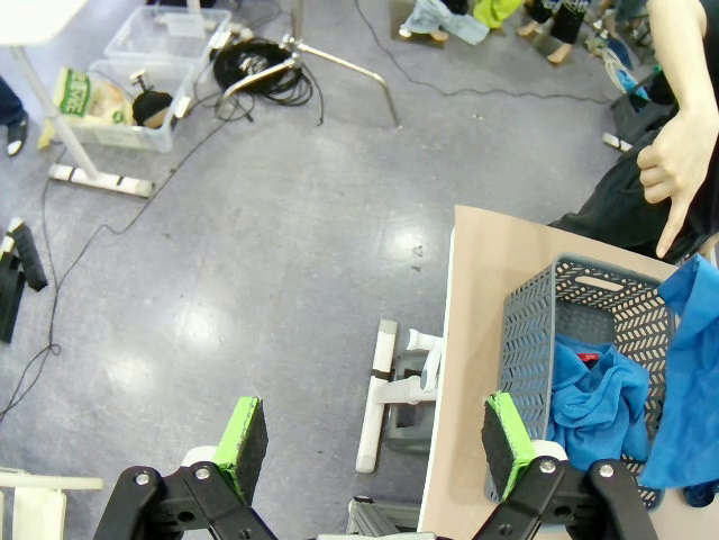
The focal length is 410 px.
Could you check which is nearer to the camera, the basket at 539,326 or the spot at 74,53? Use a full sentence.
Of the basket at 539,326 and the spot at 74,53, the one in front from the camera's view is the basket at 539,326.
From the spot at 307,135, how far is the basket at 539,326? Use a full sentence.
The spot at 307,135 and the basket at 539,326 are 1.35 m apart.
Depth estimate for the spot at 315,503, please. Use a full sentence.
The spot at 315,503 sits 1.15 m from the camera.
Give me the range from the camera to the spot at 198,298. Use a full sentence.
Relative to the camera, the spot at 198,298 sits at a depth of 1.30 m.
